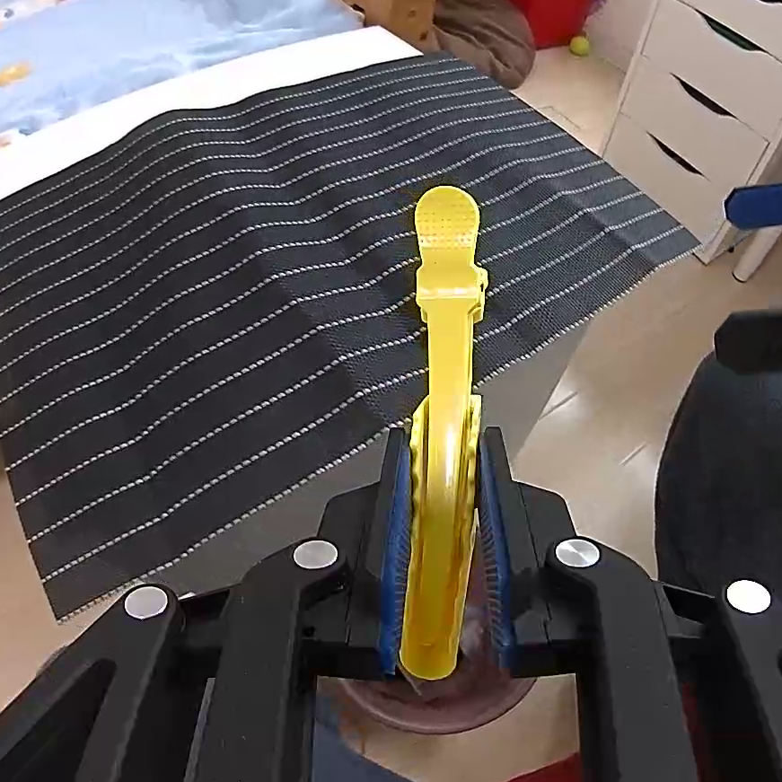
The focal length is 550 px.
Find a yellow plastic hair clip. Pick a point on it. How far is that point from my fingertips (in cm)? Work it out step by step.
Where the fingertips would meet: at (444, 457), depth ≈ 13.1 cm
Yellow plastic hair clip: at (443, 387), depth ≈ 12.3 cm
Ahead = object depth - fingertip depth = 12.3 - 13.1 = -0.8 cm
Right of the fingertips ≈ 0.0 cm
Down from the fingertips ≈ -1.8 cm
Straight-line distance = √(ahead² + right² + down²) = √((-0.8)² + 0.0² + (-1.8)²) = 2.0 cm
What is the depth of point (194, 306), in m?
0.263
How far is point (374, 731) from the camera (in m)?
0.513
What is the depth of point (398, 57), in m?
0.467
